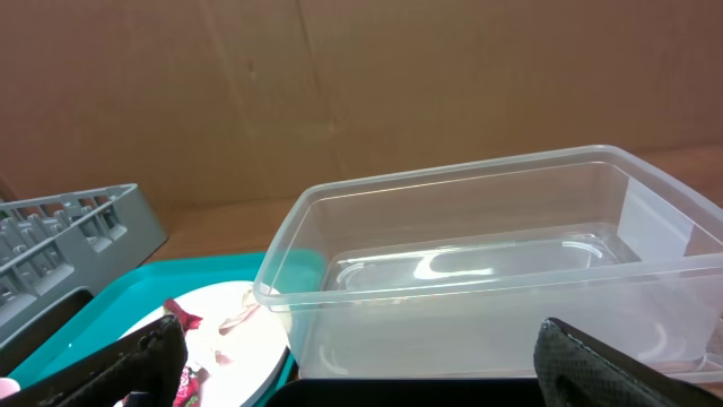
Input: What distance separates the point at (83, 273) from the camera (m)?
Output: 0.472
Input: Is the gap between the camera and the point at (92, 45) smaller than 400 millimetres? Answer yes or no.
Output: No
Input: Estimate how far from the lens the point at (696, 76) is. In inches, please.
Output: 19.6
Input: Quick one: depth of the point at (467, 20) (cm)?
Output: 50.5
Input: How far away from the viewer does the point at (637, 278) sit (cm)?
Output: 21.0
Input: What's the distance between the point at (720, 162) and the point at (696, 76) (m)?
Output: 0.121
